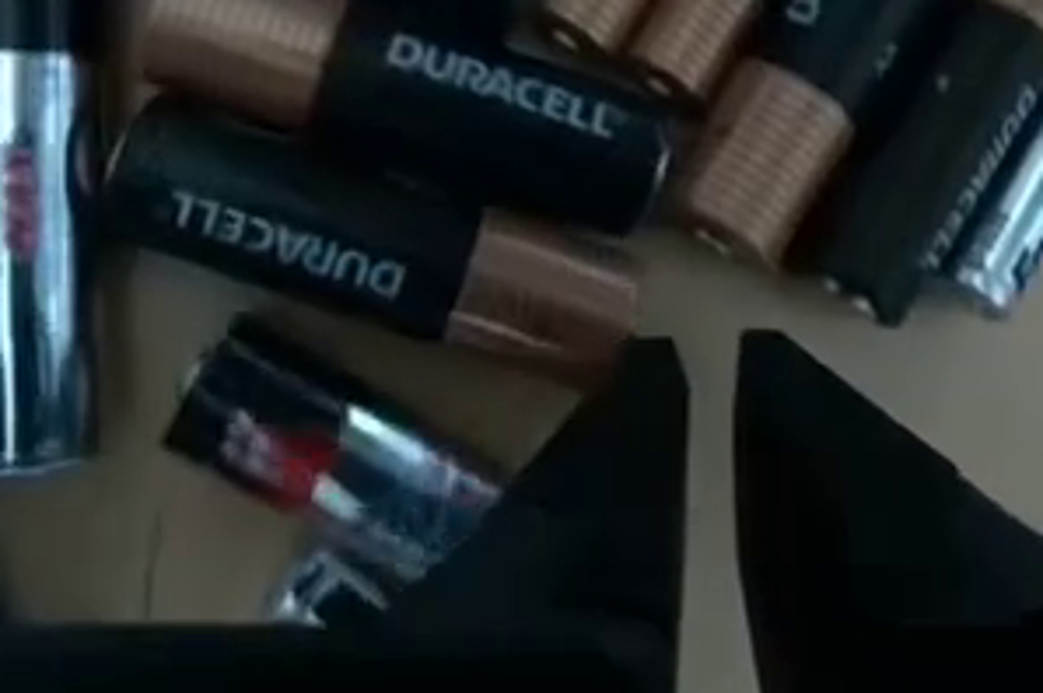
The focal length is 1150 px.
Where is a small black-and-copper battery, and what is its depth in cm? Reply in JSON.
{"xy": [908, 201], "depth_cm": 11.1}
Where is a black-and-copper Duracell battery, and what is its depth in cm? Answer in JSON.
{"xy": [411, 99], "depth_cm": 10.5}
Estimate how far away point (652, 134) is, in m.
0.109
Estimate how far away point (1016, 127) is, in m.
0.116
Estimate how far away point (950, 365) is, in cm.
12.3
